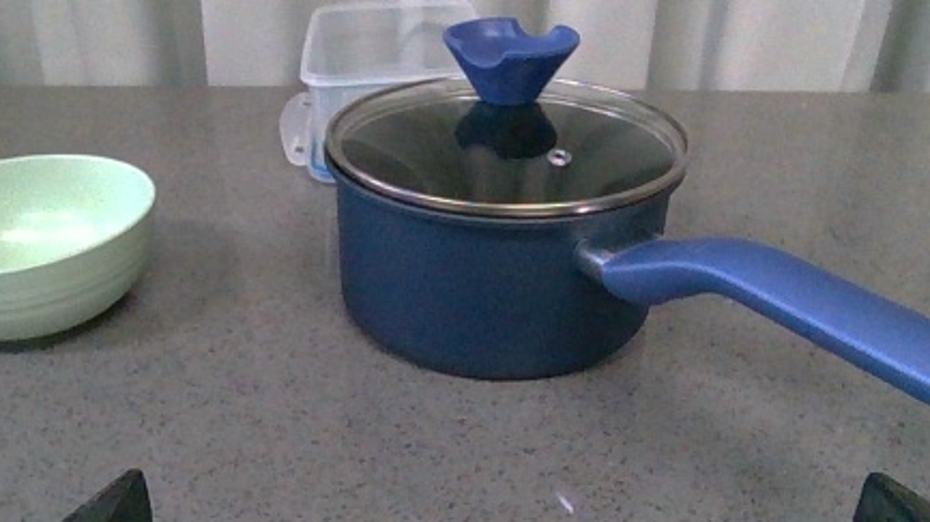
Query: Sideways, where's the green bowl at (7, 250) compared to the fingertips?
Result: left by 23.4 cm
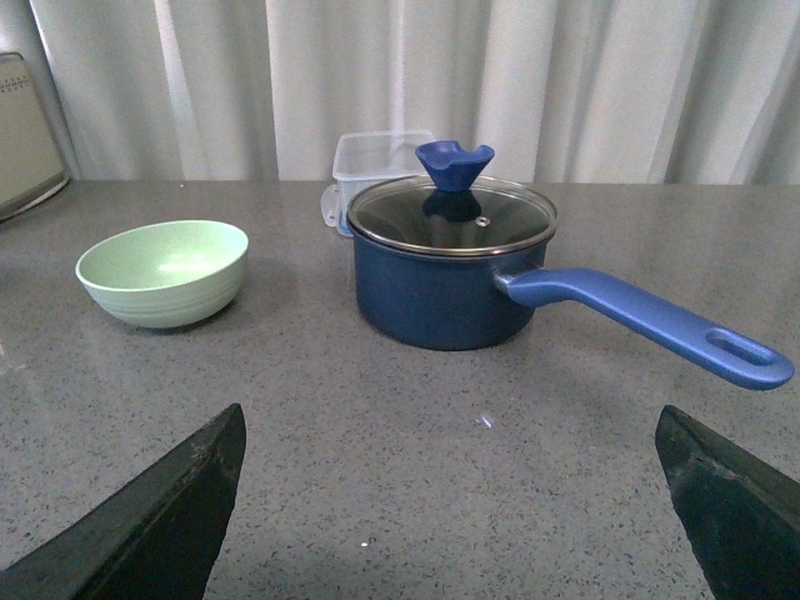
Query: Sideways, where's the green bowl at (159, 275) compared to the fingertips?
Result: left by 23.7 cm
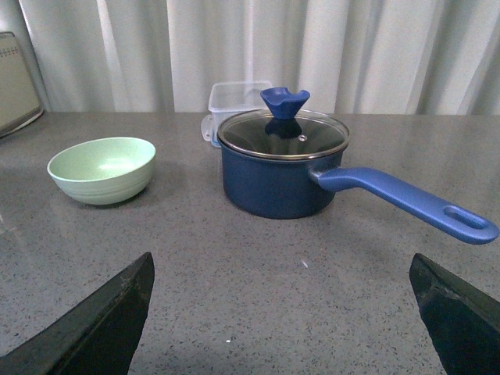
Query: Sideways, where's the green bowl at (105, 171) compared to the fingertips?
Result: left by 23.1 cm
